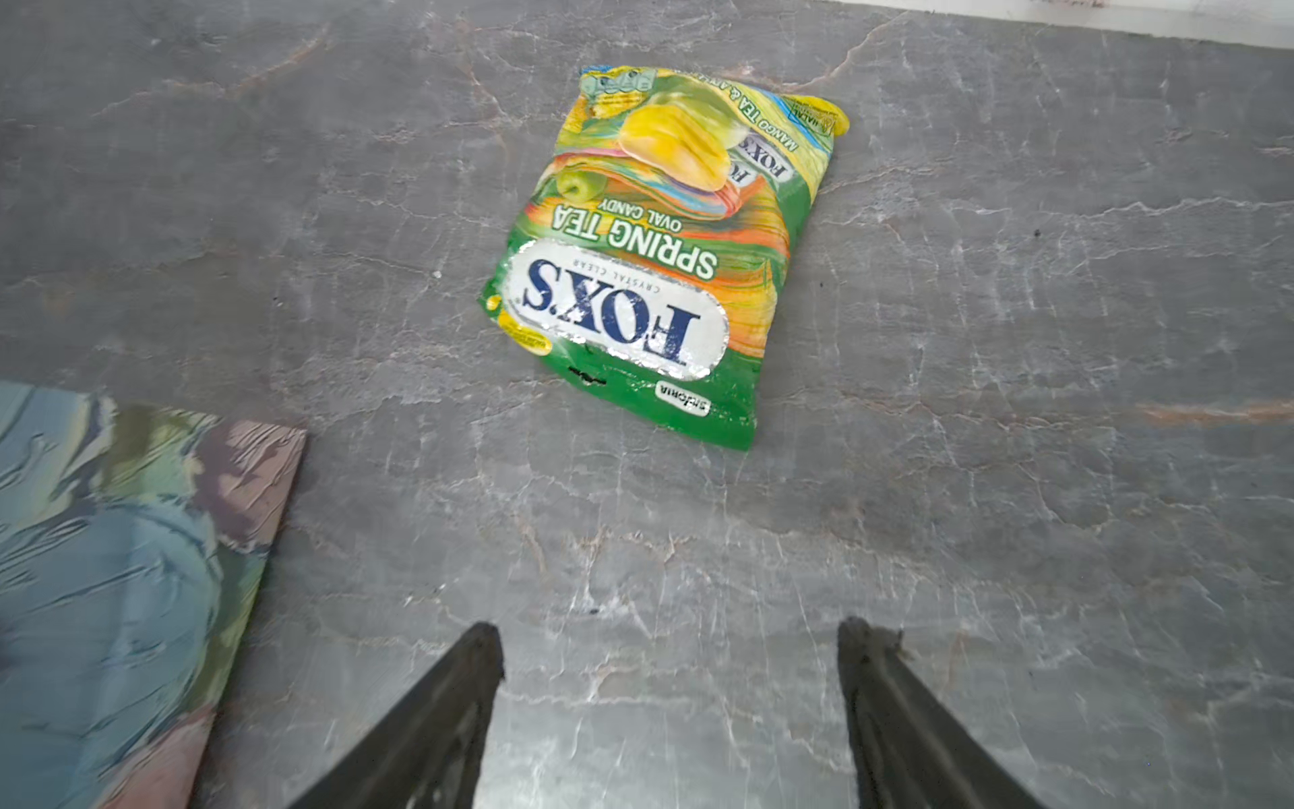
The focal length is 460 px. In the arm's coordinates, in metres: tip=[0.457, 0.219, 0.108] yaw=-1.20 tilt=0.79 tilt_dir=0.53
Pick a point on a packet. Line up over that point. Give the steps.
Packet: pixel (640, 276)
Going straight down, the gripper lands at: (696, 599)
Offset right in the image ≈ -0.015 m
Offset up in the image ≈ 0.112 m
Image right, in the arm's axes = (cos(yaw), sin(yaw)) = (cos(-1.20), sin(-1.20)) = (0.362, -0.932)
Image up, in the arm's axes = (-sin(yaw), cos(yaw)) = (0.932, 0.362)
Move = offset right × image right + offset up × image up = -0.015 × (0.362, -0.932) + 0.112 × (0.932, 0.362) = (0.099, 0.055) m
New position = tip + move = (0.457, 0.219) + (0.099, 0.055) = (0.556, 0.274) m
Distance to move = √(0.099² + 0.055²) = 0.113 m
Lined up to begin with (within 0.02 m)? 0.113 ≥ 0.02, so no
